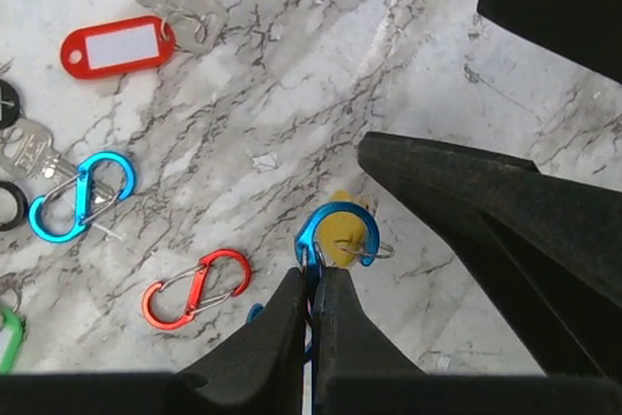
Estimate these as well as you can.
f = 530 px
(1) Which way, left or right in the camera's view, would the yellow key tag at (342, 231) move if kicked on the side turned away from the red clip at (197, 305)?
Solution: left
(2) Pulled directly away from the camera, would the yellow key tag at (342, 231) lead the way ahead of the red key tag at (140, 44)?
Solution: no
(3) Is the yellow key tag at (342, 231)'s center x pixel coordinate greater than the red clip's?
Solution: yes
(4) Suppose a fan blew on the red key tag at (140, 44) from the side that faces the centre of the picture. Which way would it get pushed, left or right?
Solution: left
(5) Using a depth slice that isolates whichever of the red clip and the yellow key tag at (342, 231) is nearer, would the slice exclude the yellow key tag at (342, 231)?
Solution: no
